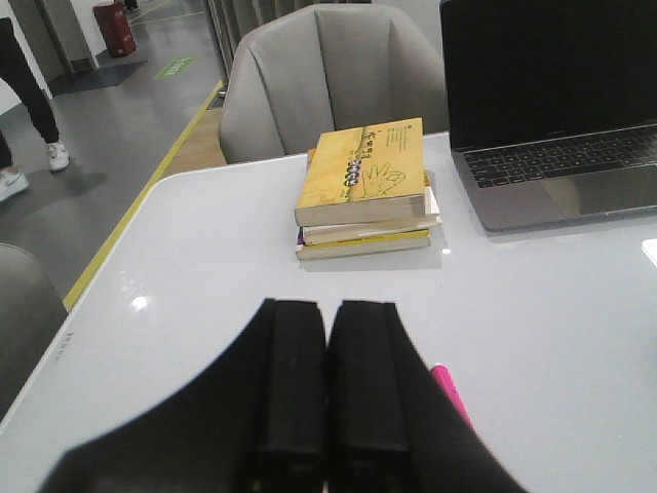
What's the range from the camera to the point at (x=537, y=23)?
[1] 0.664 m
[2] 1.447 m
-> [1] 0.664 m
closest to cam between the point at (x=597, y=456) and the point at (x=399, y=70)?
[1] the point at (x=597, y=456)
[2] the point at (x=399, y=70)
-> [1] the point at (x=597, y=456)
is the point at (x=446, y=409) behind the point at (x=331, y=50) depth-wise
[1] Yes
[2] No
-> [2] No
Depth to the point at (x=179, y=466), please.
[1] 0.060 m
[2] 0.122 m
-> [1] 0.060 m
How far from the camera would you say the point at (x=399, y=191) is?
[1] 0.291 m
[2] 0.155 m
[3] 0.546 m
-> [3] 0.546 m
